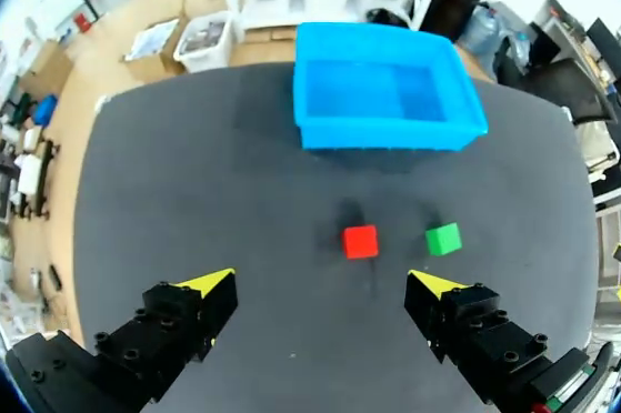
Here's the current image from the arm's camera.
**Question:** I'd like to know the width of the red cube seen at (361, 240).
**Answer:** 3.5 centimeters

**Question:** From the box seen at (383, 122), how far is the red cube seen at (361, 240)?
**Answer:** 11.9 centimeters

